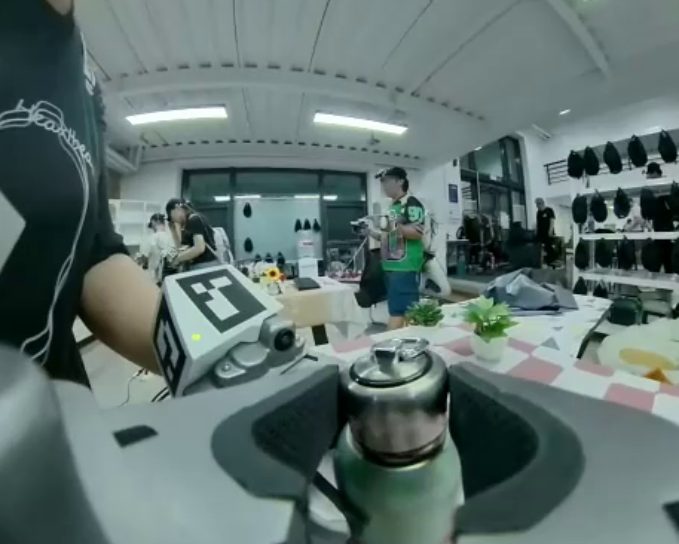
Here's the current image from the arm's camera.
If I'm looking through this camera, how far away is point (531, 348)?
=> 0.3 m.
Is point (428, 335) more remote from the camera than point (563, 107)? Yes or no?
=> no
Relative to the camera, is point (288, 237) nearer than point (578, 103)? Yes or no?
=> no
